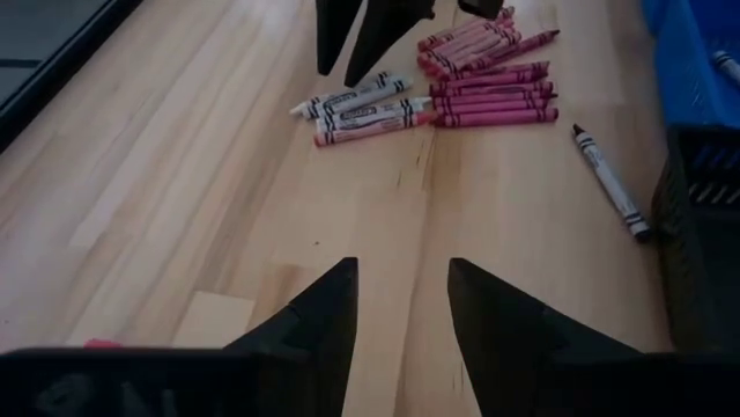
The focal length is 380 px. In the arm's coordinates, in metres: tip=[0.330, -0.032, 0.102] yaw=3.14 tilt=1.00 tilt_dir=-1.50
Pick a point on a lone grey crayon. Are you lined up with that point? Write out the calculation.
Lone grey crayon: pixel (611, 183)
Going straight down, the gripper lands at: (415, 369)
Error right in the picture ~ 0.127 m
Error up in the picture ~ 0.101 m
Picture right, in the arm's axes = (cos(yaw), sin(yaw)) = (cos(3.14), sin(3.14)) = (-1.000, 0.002)
Picture up, in the arm's axes = (-sin(yaw), cos(yaw)) = (-0.002, -1.000)
Move = error right * picture right + error up * picture up = 0.127 * (-1.000, 0.002) + 0.101 * (-0.002, -1.000) = (-0.127, -0.101) m
Goal = tip + move = (0.330, -0.032) + (-0.127, -0.101) = (0.203, -0.133) m
Distance to move = sqrt((-0.127)**2 + (-0.101)**2) = 0.162 m
Lined up (within 0.02 m)? 0.162 >= 0.02, so no
